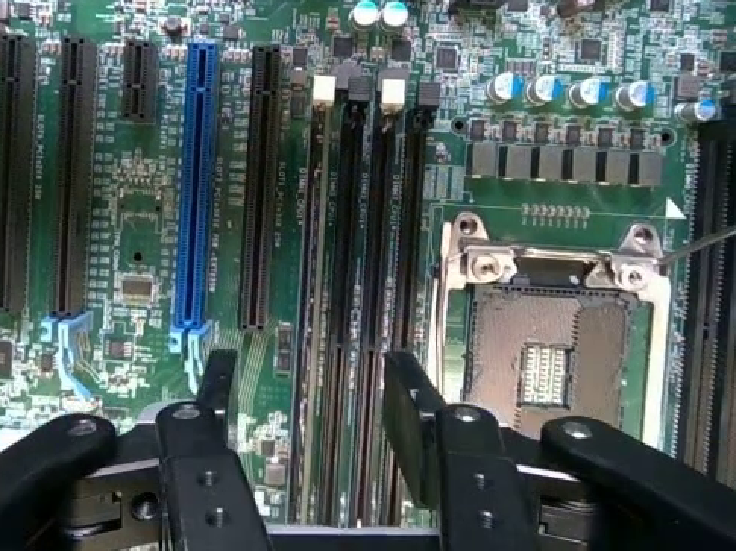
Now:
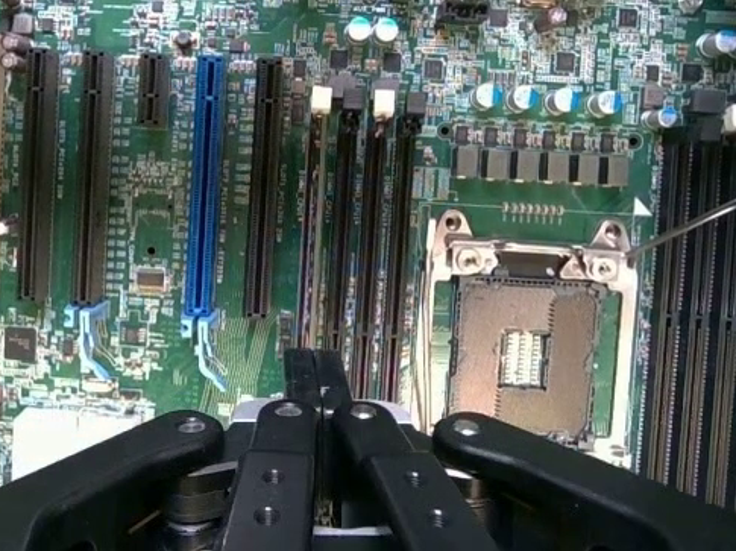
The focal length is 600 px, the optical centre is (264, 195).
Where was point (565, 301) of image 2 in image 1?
[590, 312]
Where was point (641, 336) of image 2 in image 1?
[674, 350]
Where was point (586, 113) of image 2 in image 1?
[614, 105]
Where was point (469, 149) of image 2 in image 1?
[486, 145]
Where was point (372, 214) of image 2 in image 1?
[379, 217]
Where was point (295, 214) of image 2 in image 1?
[295, 217]
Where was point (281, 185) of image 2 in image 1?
[280, 185]
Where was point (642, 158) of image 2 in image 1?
[676, 155]
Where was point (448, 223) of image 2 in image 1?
[462, 227]
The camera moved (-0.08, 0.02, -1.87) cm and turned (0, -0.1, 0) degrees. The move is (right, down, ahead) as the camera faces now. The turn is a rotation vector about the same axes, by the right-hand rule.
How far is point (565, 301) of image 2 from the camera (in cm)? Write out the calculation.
In image 1: (590, 312)
Lens distortion: small
Without the rotation = (590, 312) rotated by (0, 0.1, 0) degrees = (591, 312)
Parallax in x = 591 - 565 = 26 px
Pixels from centre = 591 - 264 = 327 px
Depth = (focal length * move right - pixels from centre * move ahead) / parallax = (600 * (-0.08) - 327 * (-1.87)) / 26 = (-48 - (-611.49)) / 26 = 563.49 / 26 = 21.7 cm
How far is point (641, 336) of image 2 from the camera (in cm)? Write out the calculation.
In image 1: (674, 350)
Lens distortion: small
Without the rotation = (674, 350) rotated by (0, 0.1, 0) degrees = (676, 350)
Parallax in x = 676 - 641 = 35 px
Pixels from centre = 676 - 264 = 412 px
Depth = (focal length * move right - pixels from centre * move ahead) / parallax = (600 * (-0.08) - 412 * (-1.87)) / 35 = (-48 - (-770.44)) / 35 = 722.44 / 35 = 20.6 cm
